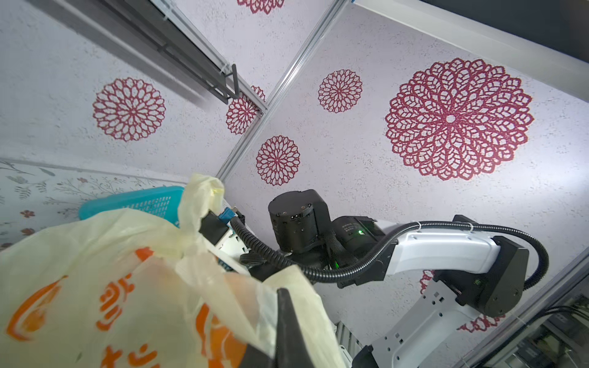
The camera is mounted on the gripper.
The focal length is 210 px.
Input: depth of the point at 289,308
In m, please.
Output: ~0.078 metres.
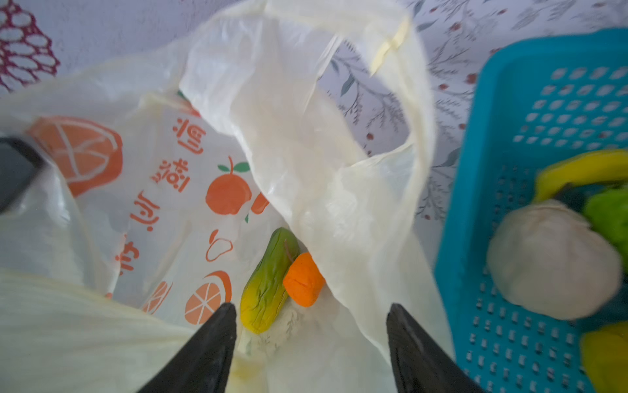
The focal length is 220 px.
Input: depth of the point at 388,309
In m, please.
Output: ~0.118 metres.
